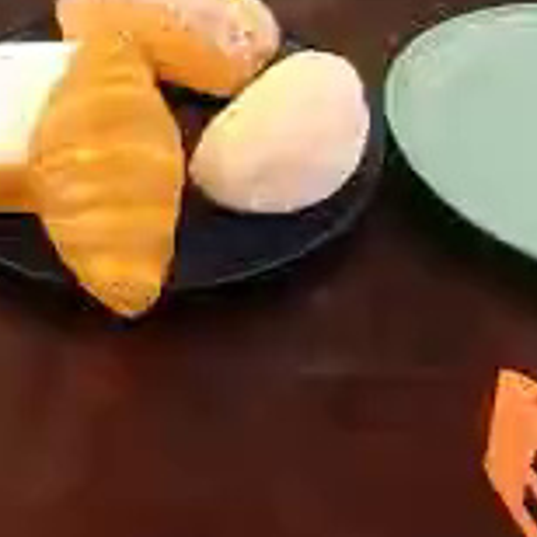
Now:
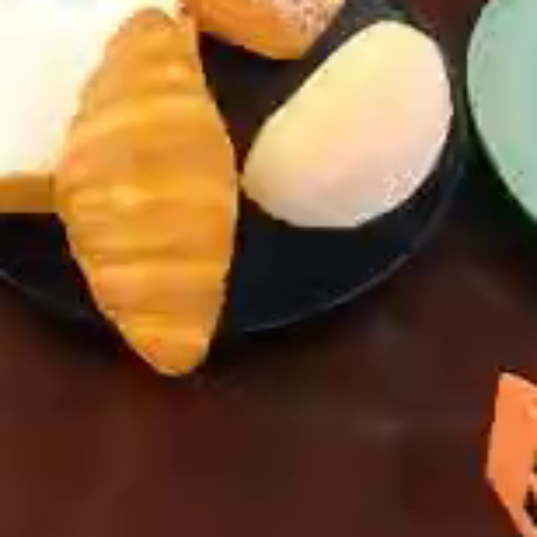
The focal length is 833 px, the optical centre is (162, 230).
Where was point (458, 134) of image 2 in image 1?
[376, 142]
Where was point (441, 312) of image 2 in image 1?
[369, 278]
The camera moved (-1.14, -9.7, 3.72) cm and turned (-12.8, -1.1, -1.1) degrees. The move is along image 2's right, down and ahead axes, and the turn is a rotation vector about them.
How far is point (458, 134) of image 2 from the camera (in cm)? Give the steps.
Match in image 1: (376, 142)
Lens distortion: small
Corrected for the turn = (376, 142) rotated by (12.8, 1.1, 1.1) degrees = (408, -50)
Shift in y = -50 − 134 = -184 px
Pixels from centre = -50 − 230 = -280 px
Depth = (focal length × move down − pixels from centre × move ahead) / shift = (833 × (-9.7) − (-280) × 3.72) / (-184) = (-8080.1 − (-1041.6)) / (-184) = -7038.5 / (-184) = 38.3 cm
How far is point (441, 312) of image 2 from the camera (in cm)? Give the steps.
Match in image 1: (369, 278)
Lens distortion: small
Corrected for the turn = (369, 278) rotated by (12.8, 1.1, 1.1) degrees = (389, 95)
Shift in y = 95 − 312 = -217 px
Pixels from centre = 95 − 230 = -135 px
Depth = (focal length × move down − pixels from centre × move ahead) / shift = (833 × (-9.7) − (-135) × 3.72) / (-217) = (-8080.1 − (-502.2)) / (-217) = -7577.9 / (-217) = 34.9 cm
